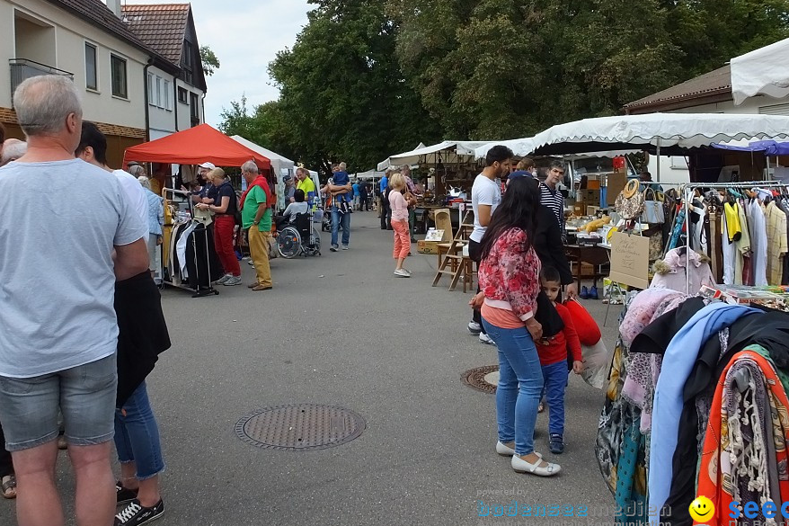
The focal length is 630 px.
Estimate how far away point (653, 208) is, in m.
6.363
